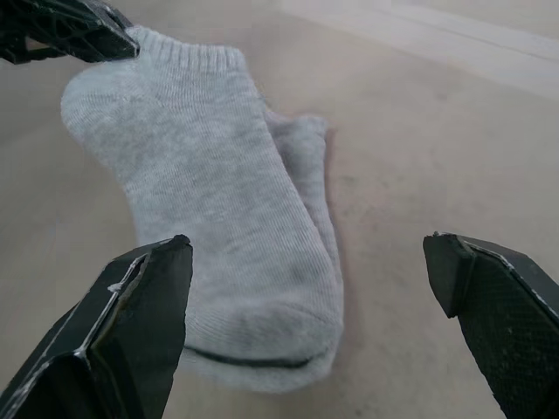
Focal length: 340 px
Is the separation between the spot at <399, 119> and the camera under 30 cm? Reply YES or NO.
YES
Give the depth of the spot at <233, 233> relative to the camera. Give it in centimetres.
15 cm
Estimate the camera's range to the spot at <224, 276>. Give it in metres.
0.14 m
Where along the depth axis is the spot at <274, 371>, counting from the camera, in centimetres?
12 cm
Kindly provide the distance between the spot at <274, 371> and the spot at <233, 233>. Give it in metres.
0.06 m
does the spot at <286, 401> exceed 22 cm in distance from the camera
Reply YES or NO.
NO
